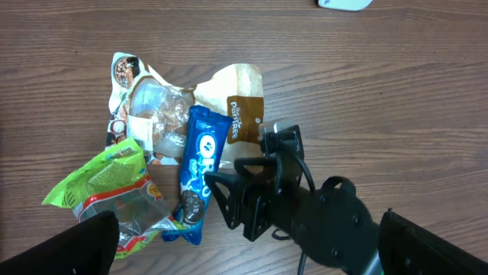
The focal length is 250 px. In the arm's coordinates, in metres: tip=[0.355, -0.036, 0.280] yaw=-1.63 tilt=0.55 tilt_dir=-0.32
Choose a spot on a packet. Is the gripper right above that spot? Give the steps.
Packet: pixel (209, 124)
Spot straight below the gripper: (214, 173)
Gap right in the picture ≈ -0.010 m
Gap up in the picture ≈ 0.068 m
Picture right, in the arm's axes = (cos(yaw), sin(yaw)) = (cos(-1.63), sin(-1.63)) = (-0.059, -0.998)
Picture up, in the arm's axes = (-sin(yaw), cos(yaw)) = (0.998, -0.059)
Move = gap right × picture right + gap up × picture up = -0.010 × (-0.059, -0.998) + 0.068 × (0.998, -0.059) = (0.068, 0.006) m
Target = tip + move = (0.355, -0.036) + (0.068, 0.006) = (0.423, -0.030) m
Length of the move = √(0.068² + 0.006²) = 0.068 m
Lined up (within 0.02 m)? 0.068 ≥ 0.02, so no
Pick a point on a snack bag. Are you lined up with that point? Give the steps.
Snack bag: pixel (110, 186)
Spot straight below the gripper: (214, 173)
Gap right in the picture ≈ -0.131 m
Gap up in the picture ≈ -0.013 m
Picture right, in the arm's axes = (cos(yaw), sin(yaw)) = (cos(-1.63), sin(-1.63)) = (-0.059, -0.998)
Picture up, in the arm's axes = (-sin(yaw), cos(yaw)) = (0.998, -0.059)
Move = gap right × picture right + gap up × picture up = -0.131 × (-0.059, -0.998) + (-0.013) × (0.998, -0.059) = (-0.005, 0.132) m
Target = tip + move = (0.355, -0.036) + (-0.005, 0.132) = (0.350, 0.096) m
Length of the move = √((-0.005)² + 0.132²) = 0.132 m
Lined up (within 0.02 m)? 0.132 ≥ 0.02, so no
